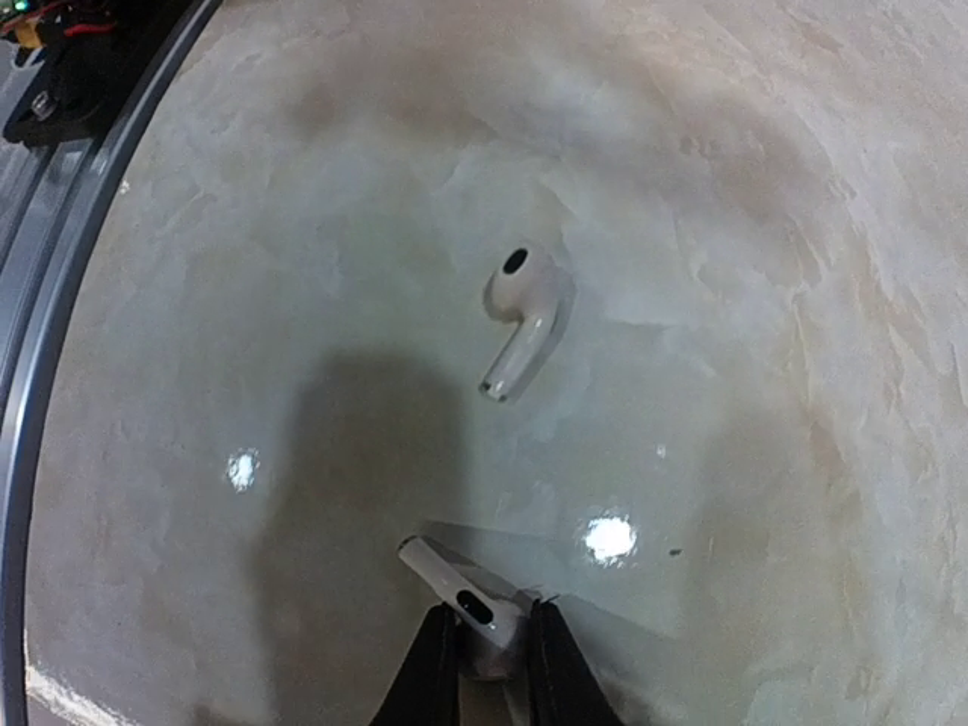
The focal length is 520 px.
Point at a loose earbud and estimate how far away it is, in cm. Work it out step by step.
Location: (525, 313)
Edges: (517, 389), (526, 247)
Apparent size = √((526 − 517)² + (389 − 247)²) = 142 px
Physical size ≈ 3.0 cm
Depth = focal length × physical size ÷ apparent size = 520 × 3.0 ÷ 142 = 11.0 cm
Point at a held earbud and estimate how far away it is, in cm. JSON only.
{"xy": [471, 608], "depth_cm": 9.1}
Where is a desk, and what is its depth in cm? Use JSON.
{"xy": [758, 227], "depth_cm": 12.0}
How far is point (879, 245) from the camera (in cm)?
11.8
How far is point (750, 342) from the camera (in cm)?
11.2
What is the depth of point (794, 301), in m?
0.114
